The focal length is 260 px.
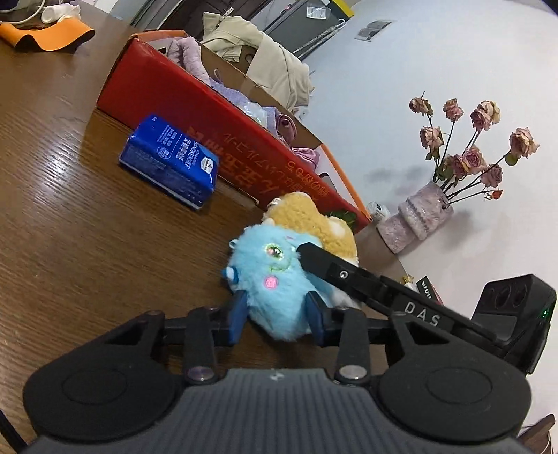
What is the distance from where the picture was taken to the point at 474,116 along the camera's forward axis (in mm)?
486

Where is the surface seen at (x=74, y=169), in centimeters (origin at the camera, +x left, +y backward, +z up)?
(12.8, -12.2, 3.9)

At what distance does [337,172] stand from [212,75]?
0.255 meters

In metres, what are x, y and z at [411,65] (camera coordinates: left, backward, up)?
(-0.776, -1.132, 0.974)

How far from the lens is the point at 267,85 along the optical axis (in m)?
0.960

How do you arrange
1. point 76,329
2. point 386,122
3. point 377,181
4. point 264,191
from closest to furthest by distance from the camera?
1. point 76,329
2. point 264,191
3. point 377,181
4. point 386,122

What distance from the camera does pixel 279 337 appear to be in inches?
5.96

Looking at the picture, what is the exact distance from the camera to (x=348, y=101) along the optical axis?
143.9cm

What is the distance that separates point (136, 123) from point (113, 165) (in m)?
0.057

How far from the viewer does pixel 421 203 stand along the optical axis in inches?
26.73

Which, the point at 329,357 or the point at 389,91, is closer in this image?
the point at 329,357

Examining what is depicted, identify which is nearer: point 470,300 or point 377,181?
point 470,300

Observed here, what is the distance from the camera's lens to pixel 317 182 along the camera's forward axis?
255 mm

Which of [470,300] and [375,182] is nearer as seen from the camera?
[470,300]

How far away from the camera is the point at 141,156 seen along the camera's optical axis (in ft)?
0.506

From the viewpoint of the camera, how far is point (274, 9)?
121.50 inches

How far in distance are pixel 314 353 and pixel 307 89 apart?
1080mm

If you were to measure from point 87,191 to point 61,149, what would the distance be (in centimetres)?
4.1

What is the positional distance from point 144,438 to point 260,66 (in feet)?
3.725

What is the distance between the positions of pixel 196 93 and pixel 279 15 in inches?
120.31

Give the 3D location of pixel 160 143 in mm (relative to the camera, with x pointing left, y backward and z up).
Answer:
(84, -165, 64)

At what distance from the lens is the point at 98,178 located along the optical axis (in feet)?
0.446

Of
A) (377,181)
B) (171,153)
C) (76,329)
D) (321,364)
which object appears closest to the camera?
(76,329)
